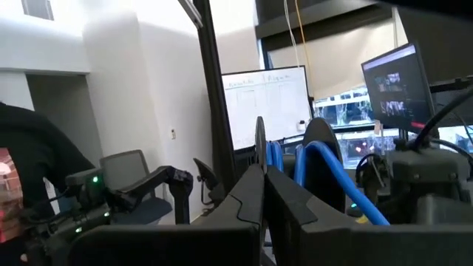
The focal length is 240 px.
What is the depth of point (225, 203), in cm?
6.8
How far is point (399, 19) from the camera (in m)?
2.752
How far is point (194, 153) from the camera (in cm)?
318.5
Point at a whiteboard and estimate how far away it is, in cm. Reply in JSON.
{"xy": [267, 92], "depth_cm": 307.4}
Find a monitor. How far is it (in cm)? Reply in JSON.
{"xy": [393, 71], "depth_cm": 92.5}
